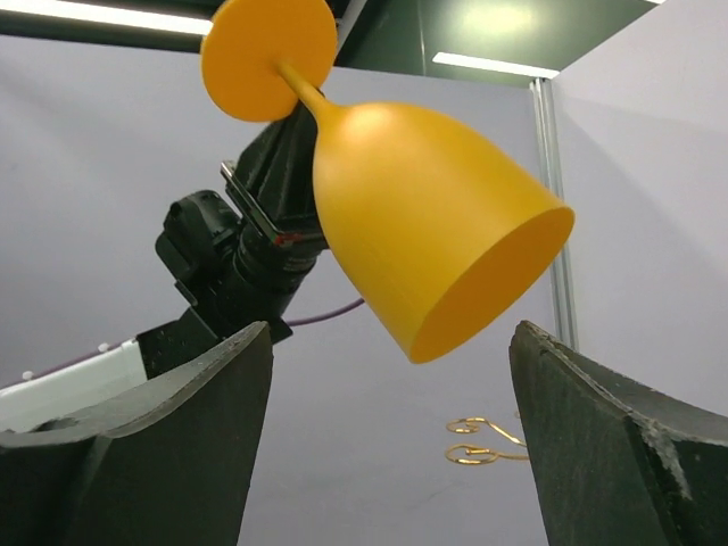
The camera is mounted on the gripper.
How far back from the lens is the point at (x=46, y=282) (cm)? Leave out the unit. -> 74.4
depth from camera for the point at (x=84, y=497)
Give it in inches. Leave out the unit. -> 2.4
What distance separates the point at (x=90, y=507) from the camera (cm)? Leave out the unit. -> 6.3
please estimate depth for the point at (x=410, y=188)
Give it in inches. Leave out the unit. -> 6.4
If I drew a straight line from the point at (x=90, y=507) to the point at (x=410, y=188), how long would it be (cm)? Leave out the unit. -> 12.4
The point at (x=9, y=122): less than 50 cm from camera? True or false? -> False.
